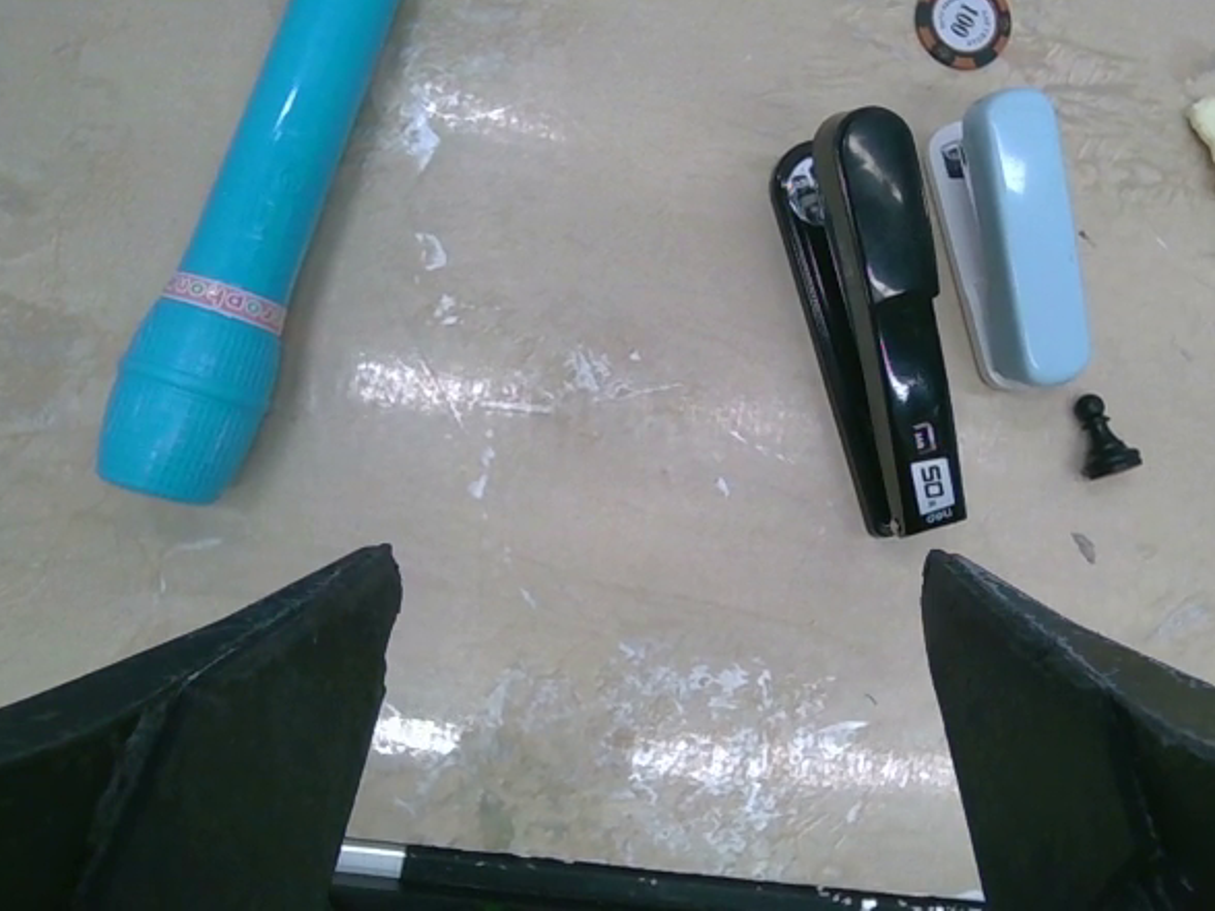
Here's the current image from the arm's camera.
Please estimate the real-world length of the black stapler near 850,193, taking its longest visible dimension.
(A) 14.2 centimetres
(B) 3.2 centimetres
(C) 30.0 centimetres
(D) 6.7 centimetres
(A)
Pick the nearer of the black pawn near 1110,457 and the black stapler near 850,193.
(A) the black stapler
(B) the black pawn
(A)
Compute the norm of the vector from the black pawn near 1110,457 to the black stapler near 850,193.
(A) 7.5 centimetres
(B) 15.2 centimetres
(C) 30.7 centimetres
(B)
